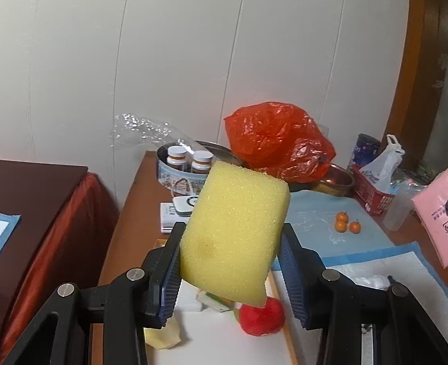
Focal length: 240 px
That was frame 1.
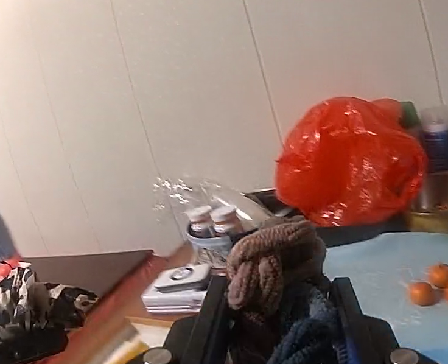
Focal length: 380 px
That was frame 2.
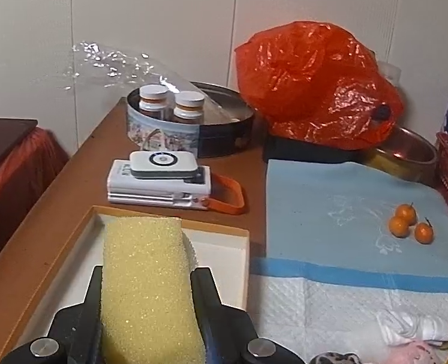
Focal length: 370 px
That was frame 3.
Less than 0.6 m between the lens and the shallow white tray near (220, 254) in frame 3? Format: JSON {"answer": true}
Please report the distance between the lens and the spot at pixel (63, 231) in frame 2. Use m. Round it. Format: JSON {"answer_m": 1.43}
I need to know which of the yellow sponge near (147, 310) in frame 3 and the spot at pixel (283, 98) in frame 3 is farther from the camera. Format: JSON {"answer": "spot at pixel (283, 98) in frame 3"}
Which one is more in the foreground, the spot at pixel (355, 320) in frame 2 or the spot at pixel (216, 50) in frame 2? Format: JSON {"answer": "spot at pixel (355, 320) in frame 2"}
